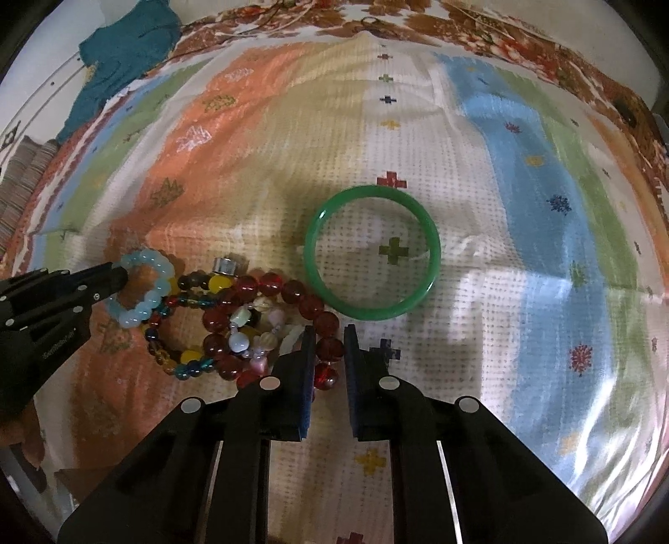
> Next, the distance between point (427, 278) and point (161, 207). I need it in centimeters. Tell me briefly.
The distance of point (427, 278) from point (161, 207) is about 21cm.
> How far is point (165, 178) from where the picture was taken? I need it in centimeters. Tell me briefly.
Measured from the camera, point (165, 178) is 19cm away.
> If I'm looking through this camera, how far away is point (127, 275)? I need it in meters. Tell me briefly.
The distance between the lens and point (127, 275) is 0.15m.
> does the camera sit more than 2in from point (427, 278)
Yep
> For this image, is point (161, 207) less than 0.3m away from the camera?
Yep
